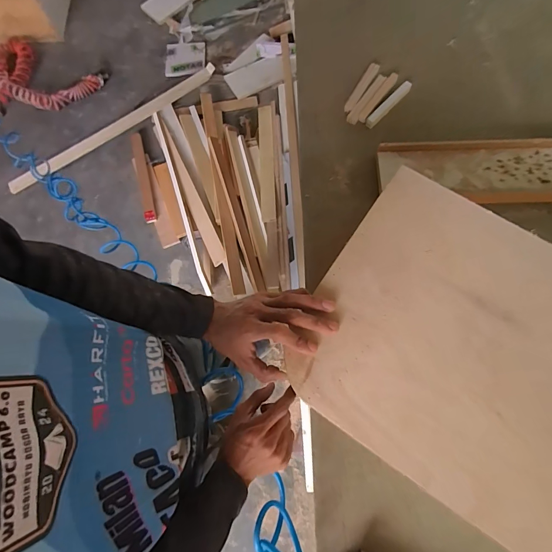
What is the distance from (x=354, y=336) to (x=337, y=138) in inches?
16.96

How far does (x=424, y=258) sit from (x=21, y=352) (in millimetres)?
417

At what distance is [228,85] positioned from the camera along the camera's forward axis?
5.451 ft

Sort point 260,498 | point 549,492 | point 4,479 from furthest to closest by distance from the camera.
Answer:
point 260,498 > point 549,492 > point 4,479

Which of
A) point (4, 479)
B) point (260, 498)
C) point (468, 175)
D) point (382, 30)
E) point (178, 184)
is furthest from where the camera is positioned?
point (178, 184)

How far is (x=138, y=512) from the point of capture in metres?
0.319

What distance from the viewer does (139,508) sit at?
32.1cm

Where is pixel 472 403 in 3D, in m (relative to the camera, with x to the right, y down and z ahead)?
(0.215, 0.139, 0.375)

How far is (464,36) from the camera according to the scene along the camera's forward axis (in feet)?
2.301

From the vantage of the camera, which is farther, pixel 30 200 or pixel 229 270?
pixel 30 200

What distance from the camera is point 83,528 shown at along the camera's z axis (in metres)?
0.266

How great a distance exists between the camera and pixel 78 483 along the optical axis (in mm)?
279

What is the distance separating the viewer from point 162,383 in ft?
1.322

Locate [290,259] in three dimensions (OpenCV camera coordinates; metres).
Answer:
(0.056, -0.062, 1.304)

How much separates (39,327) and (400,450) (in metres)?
0.361

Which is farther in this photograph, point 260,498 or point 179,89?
point 179,89

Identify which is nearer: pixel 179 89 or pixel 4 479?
pixel 4 479

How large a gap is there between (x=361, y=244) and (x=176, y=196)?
124.9cm

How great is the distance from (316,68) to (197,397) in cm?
66.6

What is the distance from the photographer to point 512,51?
0.678m

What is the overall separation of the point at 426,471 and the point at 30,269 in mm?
453

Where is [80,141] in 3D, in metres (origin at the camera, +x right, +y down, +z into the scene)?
(-0.913, -0.632, 1.642)

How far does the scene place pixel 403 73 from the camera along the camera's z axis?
691 millimetres
